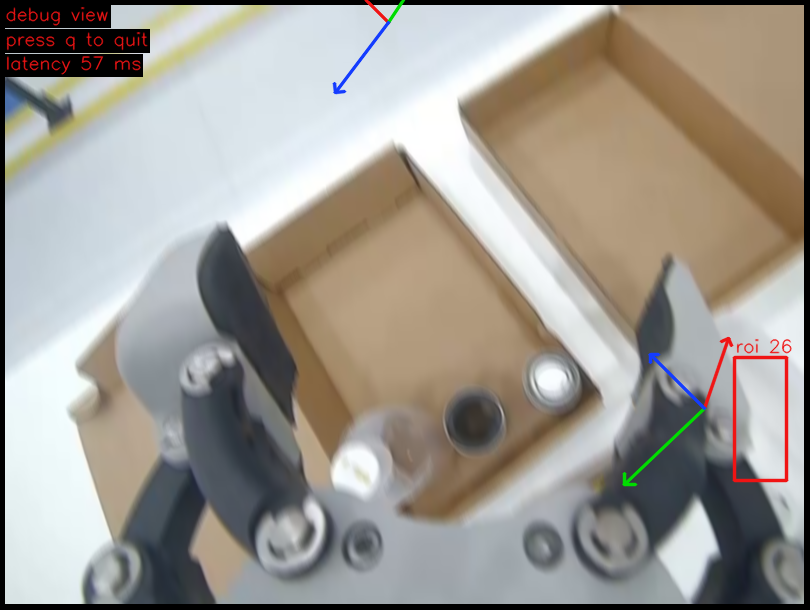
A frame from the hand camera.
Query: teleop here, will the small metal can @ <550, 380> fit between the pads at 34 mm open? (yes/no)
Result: no
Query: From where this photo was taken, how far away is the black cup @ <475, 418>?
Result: The z-distance from the camera to the black cup @ <475, 418> is 361 mm.
